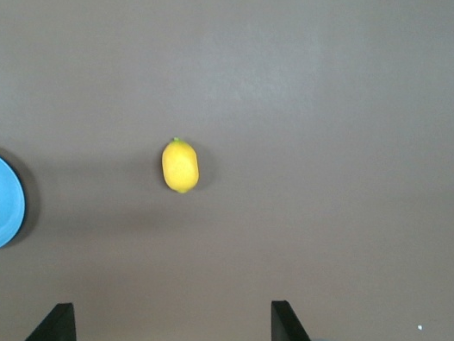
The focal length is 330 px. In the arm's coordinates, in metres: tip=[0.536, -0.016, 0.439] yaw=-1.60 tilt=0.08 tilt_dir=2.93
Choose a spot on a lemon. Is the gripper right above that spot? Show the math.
Lemon: pixel (179, 159)
Spot straight below the gripper: (190, 174)
Offset right in the picture ~ -0.017 m
Offset up in the picture ~ 0.026 m
Picture right, in the arm's axes = (cos(yaw), sin(yaw)) = (cos(-1.60), sin(-1.60)) = (-0.029, -1.000)
Picture up, in the arm's axes = (-sin(yaw), cos(yaw)) = (1.000, -0.029)
Move = offset right * picture right + offset up * picture up = -0.017 * (-0.029, -1.000) + 0.026 * (1.000, -0.029) = (0.026, 0.016) m
Goal = tip + move = (0.536, -0.016) + (0.026, 0.016) = (0.562, 0.000) m
Length of the move = sqrt(0.026**2 + 0.016**2) = 0.031 m
Lined up (within 0.02 m)? 0.031 >= 0.02, so no
